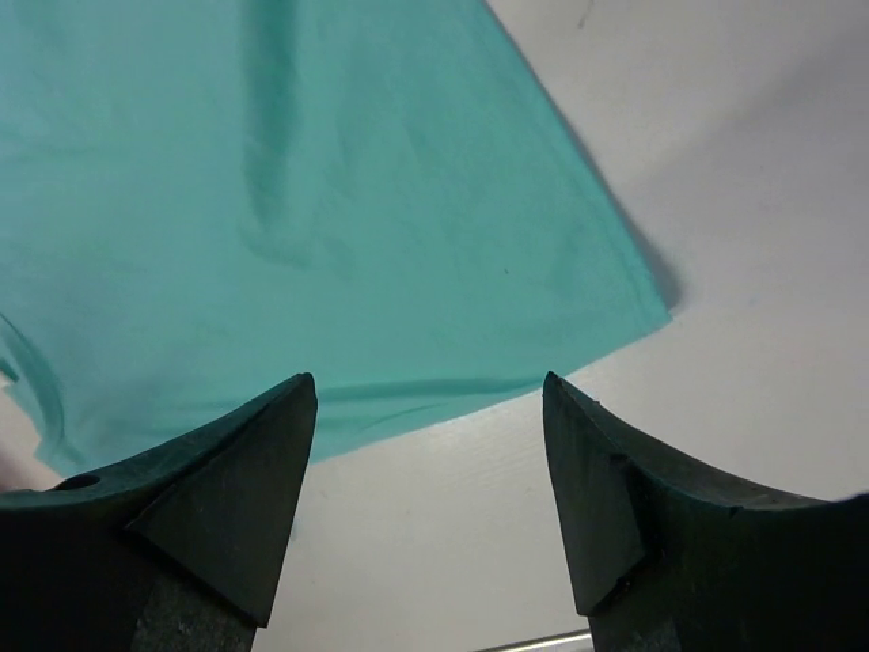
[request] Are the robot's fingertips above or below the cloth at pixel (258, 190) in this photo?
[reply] The robot's fingertips appear below the cloth at pixel (258, 190) in the photo.
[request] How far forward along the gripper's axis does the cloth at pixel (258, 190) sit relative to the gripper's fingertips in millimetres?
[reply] Something like 194 mm.
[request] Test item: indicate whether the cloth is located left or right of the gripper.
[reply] I'm going with left.
